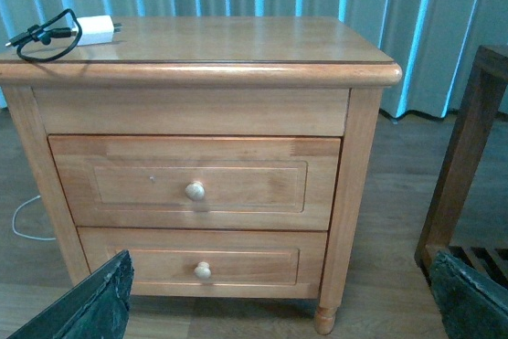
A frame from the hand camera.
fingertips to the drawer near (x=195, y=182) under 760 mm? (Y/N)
Y.
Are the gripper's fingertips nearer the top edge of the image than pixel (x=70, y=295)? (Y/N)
Y.
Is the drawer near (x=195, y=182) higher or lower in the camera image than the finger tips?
Higher.
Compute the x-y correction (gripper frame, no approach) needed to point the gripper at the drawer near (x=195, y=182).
75 mm to the left; 179 mm down.
